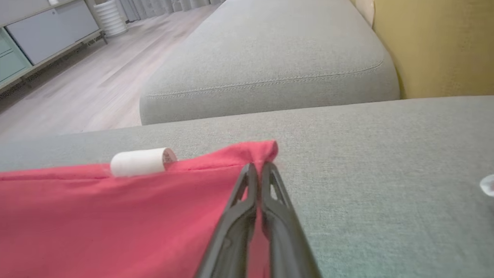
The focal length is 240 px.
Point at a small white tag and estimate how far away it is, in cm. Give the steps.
Location: (140, 161)
Opposite edges: (110, 166), (176, 158)
Apparent span = √((176 - 110)² + (166 - 158)²) = 66 px
True span ≈ 2.9 cm
Depth = focal length × true span / apparent span = 240 × 2.9 / 66 = 10.5 cm
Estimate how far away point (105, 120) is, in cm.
121.3
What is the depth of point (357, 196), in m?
0.172
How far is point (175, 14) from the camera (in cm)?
321.8
